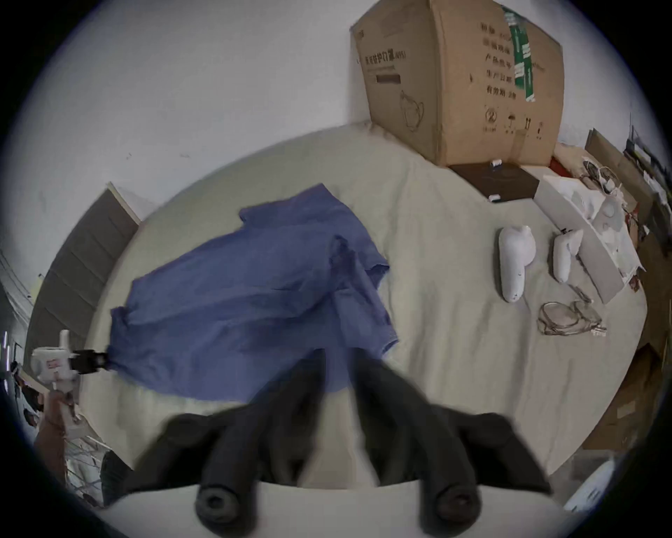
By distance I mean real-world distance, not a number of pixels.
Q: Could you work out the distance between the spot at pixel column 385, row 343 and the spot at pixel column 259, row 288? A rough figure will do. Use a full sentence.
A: In the real scene, the spot at pixel column 385, row 343 and the spot at pixel column 259, row 288 are separated by 7 inches, point to point.
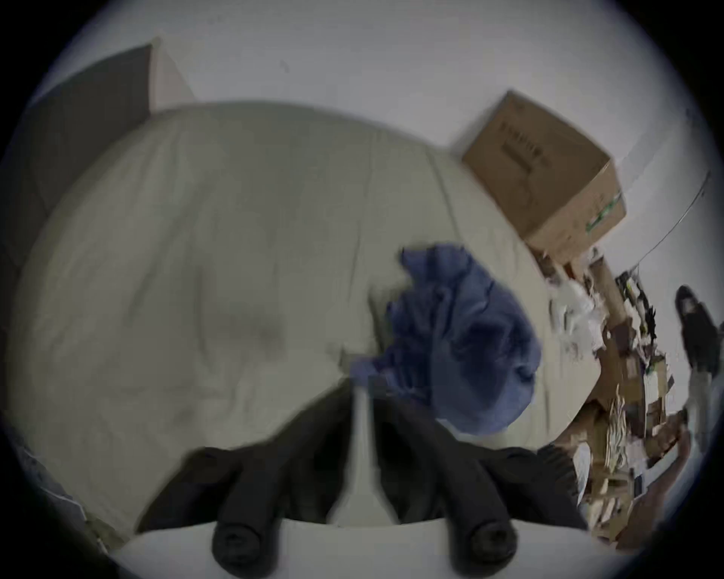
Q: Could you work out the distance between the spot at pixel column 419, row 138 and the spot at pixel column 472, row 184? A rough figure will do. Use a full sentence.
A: In the real scene, the spot at pixel column 419, row 138 and the spot at pixel column 472, row 184 are separated by 13 inches, point to point.
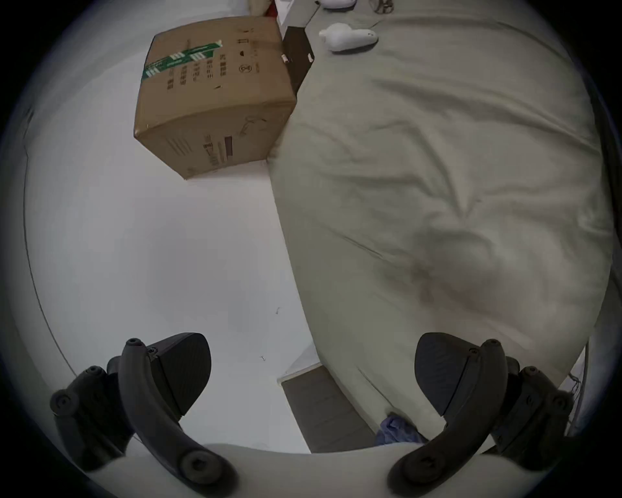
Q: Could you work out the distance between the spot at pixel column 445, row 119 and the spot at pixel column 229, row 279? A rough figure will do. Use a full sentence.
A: In the real scene, the spot at pixel column 445, row 119 and the spot at pixel column 229, row 279 are separated by 44 inches, point to point.
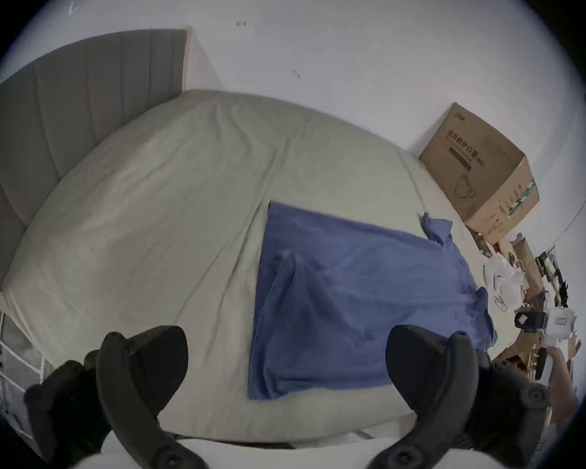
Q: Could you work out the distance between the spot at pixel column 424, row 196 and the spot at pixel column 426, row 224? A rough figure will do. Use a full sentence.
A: In the real scene, the spot at pixel column 424, row 196 and the spot at pixel column 426, row 224 are separated by 9 inches, point to point.
